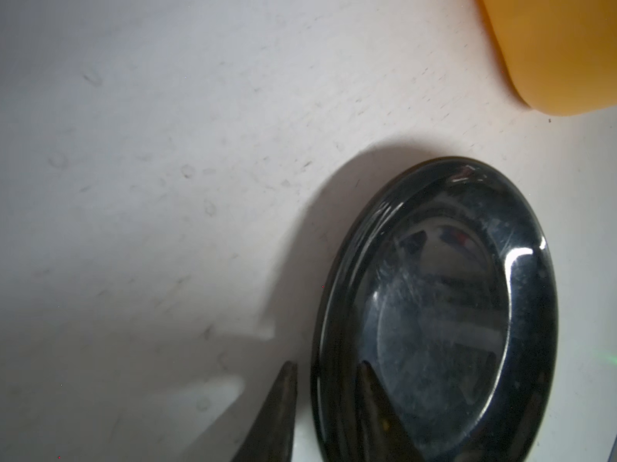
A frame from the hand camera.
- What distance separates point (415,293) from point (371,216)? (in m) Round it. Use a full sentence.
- In the real scene, point (415,293) and point (371,216) are separated by 0.04 m, point to point.
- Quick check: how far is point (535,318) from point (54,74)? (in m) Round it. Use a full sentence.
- The direct distance between point (535,318) and point (54,74) works out to 0.21 m.
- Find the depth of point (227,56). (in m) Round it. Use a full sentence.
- Seen from the camera, point (227,56) lies at a depth of 0.09 m.
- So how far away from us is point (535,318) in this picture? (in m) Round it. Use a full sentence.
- The camera sees point (535,318) at a depth of 0.13 m.
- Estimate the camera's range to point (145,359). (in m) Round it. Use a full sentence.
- The camera's distance to point (145,359) comes out to 0.08 m.
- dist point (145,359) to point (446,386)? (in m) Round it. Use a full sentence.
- The actual distance between point (145,359) and point (446,386) is close to 0.12 m.
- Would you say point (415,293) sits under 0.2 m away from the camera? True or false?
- true
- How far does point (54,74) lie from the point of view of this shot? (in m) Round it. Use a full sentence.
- Looking through the camera, point (54,74) is about 0.07 m away.
